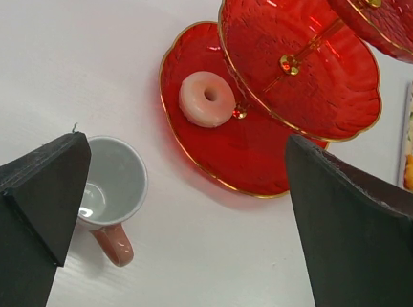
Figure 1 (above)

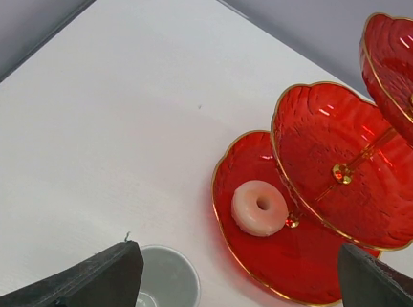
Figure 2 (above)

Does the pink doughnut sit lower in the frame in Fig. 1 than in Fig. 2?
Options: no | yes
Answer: no
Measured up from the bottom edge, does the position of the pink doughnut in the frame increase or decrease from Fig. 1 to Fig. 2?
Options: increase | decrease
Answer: decrease
